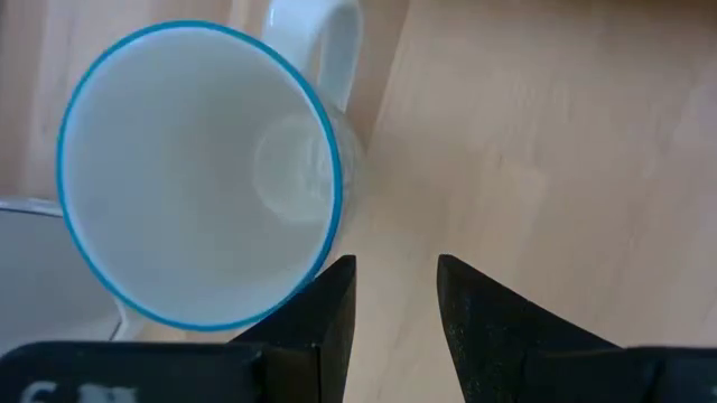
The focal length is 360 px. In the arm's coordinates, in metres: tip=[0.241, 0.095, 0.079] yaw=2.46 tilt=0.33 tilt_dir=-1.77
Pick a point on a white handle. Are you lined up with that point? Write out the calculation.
White handle: at (303, 20)
Going straight down, the gripper lands at: (406, 230)
Offset right in the picture ≈ -0.026 m
Offset up in the picture ≈ 0.074 m
Picture right, in the arm's axes = (cos(yaw), sin(yaw)) = (cos(2.46), sin(2.46)) = (-0.777, 0.630)
Picture up, in the arm's axes = (-sin(yaw), cos(yaw)) = (-0.630, -0.777)
Move = offset right · picture right + offset up · picture up = -0.026 · (-0.777, 0.630) + 0.074 · (-0.630, -0.777) = (-0.026, -0.074) m
Target = tip + move = (0.241, 0.095) + (-0.026, -0.074) = (0.215, 0.021) m
Distance to move = √((-0.026)² + (-0.074)²) = 0.078 m
Lined up (within 0.02 m)? 0.078 ≥ 0.02, so no
